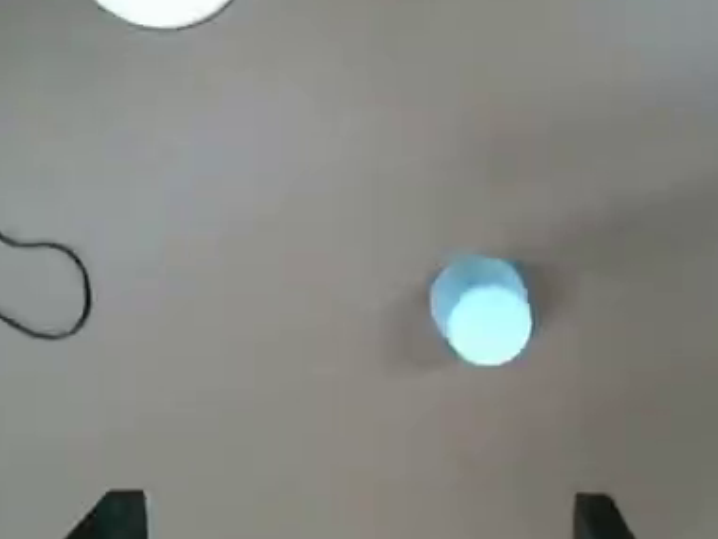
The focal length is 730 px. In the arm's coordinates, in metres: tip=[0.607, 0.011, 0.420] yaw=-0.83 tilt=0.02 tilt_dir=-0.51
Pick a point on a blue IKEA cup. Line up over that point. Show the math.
Blue IKEA cup: at (483, 311)
Spot straight below the gripper: (392, 267)
Offset right in the image ~ 0.063 m
Offset up in the image ~ -0.020 m
Image right, in the arm's axes = (cos(yaw), sin(yaw)) = (cos(-0.83), sin(-0.83)) = (0.675, -0.738)
Image up, in the arm's axes = (-sin(yaw), cos(yaw)) = (0.738, 0.675)
Move = offset right * image right + offset up * image up = 0.063 * (0.675, -0.738) + (-0.020) * (0.738, 0.675) = (0.028, -0.060) m
Goal = tip + move = (0.607, 0.011) + (0.028, -0.060) = (0.635, -0.049) m
Length of the move = sqrt(0.028**2 + (-0.060)**2) = 0.066 m
Lined up before moving (within 0.02 m)? 0.066 >= 0.02, so no
